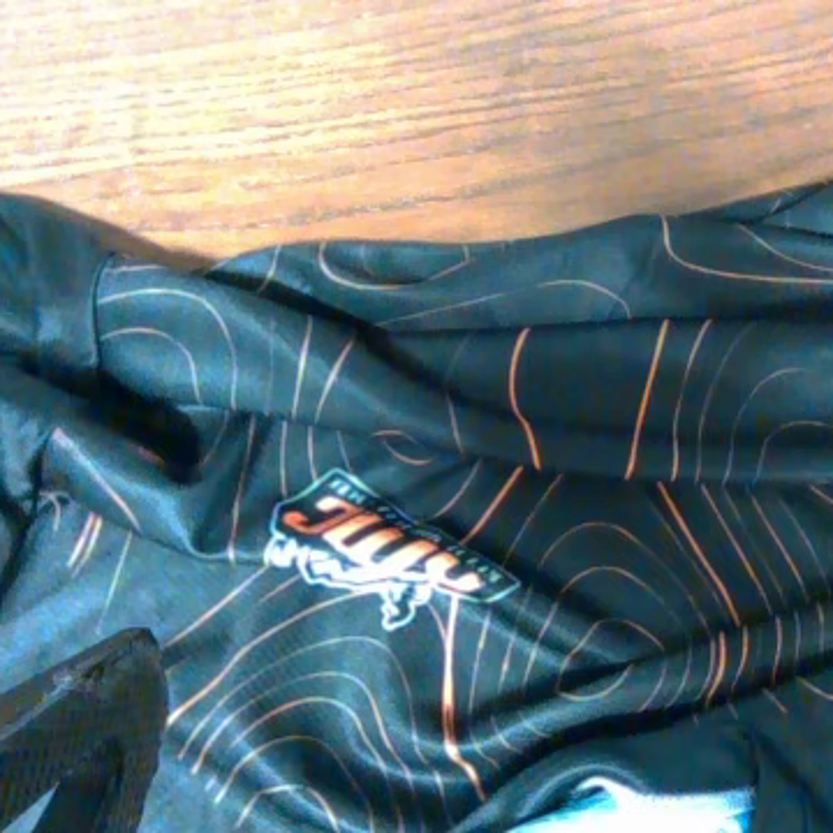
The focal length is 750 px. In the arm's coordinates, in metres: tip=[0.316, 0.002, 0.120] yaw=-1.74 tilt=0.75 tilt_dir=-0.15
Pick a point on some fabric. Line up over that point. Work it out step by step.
Fabric: at (753, 431)
Going straight down, the gripper lands at: (533, 673)
Gap right in the picture ~ 0.069 m
Gap up in the picture ~ 0.073 m
Picture right, in the arm's axes = (cos(yaw), sin(yaw)) = (cos(-1.74), sin(-1.74)) = (-0.168, -0.986)
Picture up, in the arm's axes = (-sin(yaw), cos(yaw)) = (0.986, -0.168)
Move = gap right * picture right + gap up * picture up = 0.069 * (-0.168, -0.986) + 0.073 * (0.986, -0.168) = (0.060, -0.080) m
Goal = tip + move = (0.316, 0.002) + (0.060, -0.080) = (0.376, -0.078) m
Length of the move = sqrt(0.060**2 + (-0.080)**2) = 0.100 m
Lined up before the move (within 0.02 m)? 0.100 >= 0.02, so no
